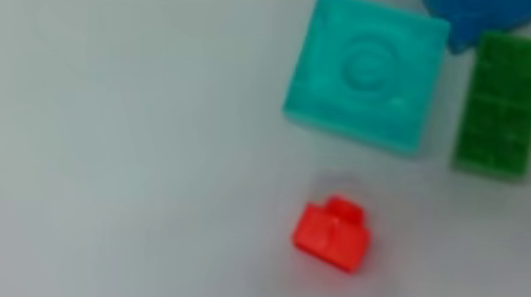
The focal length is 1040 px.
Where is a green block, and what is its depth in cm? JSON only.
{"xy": [512, 64], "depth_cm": 23.7}
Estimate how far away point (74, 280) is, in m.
0.245
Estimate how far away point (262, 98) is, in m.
0.252
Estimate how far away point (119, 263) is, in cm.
24.5
